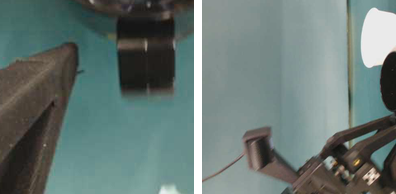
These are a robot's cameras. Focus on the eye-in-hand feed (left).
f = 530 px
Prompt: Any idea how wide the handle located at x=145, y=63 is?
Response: 1.6cm

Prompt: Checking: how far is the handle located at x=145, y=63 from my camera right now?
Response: 14.6cm

